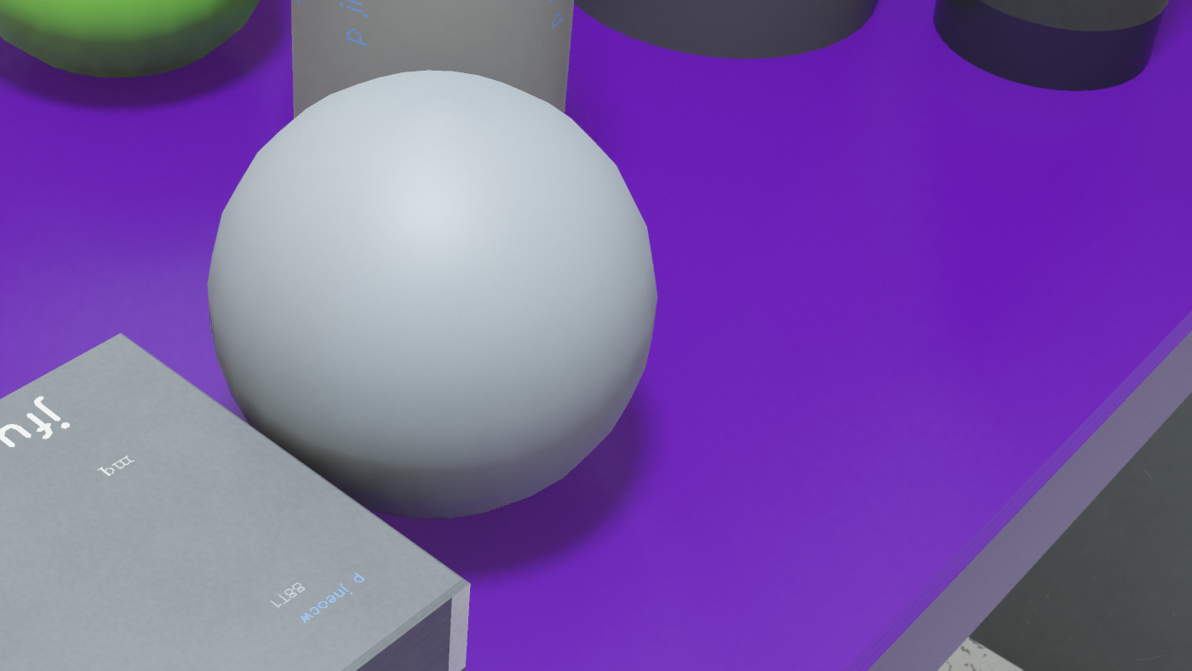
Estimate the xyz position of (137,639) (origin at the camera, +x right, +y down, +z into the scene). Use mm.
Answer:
(-57, 38, 235)

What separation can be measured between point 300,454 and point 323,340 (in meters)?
0.022

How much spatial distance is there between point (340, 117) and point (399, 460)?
4.9 cm

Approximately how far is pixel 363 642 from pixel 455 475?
0.107 feet

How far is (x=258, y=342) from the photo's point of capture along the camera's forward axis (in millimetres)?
259

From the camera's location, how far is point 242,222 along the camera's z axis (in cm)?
26.3

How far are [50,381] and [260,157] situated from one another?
4.4 cm

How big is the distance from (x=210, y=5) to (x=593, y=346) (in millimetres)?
138

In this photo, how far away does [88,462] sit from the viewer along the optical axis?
0.847 feet

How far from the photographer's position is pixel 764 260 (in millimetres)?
352

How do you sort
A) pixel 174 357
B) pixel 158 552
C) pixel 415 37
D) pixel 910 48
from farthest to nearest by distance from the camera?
1. pixel 910 48
2. pixel 174 357
3. pixel 415 37
4. pixel 158 552

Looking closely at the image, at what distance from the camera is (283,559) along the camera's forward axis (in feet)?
0.811

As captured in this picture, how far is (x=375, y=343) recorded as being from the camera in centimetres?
25.1

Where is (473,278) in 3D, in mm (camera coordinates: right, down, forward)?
(-16, -8, 251)

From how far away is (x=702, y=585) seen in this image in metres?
0.287

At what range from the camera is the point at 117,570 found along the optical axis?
0.799 ft

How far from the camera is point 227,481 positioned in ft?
0.845

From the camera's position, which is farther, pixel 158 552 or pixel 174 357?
pixel 174 357

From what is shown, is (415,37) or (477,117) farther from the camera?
(415,37)

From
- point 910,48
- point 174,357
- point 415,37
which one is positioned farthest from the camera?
point 910,48

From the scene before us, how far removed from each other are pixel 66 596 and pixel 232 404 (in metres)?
0.074

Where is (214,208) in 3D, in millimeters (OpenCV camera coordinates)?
(-71, -24, 351)
